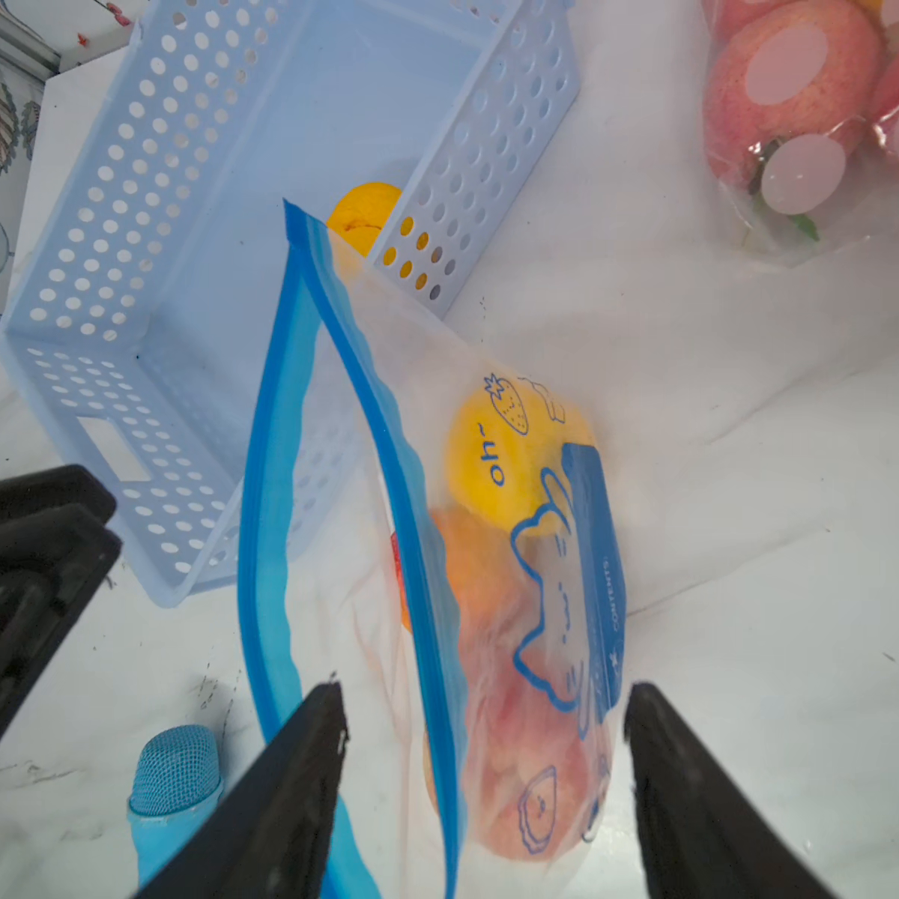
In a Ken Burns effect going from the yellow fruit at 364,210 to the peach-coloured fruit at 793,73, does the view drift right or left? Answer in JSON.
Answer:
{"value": "right"}
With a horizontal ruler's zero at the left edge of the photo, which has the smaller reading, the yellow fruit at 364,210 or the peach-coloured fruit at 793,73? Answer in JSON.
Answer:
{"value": "the yellow fruit"}
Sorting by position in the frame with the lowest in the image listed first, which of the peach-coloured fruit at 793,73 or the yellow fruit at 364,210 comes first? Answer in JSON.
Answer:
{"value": "the yellow fruit"}
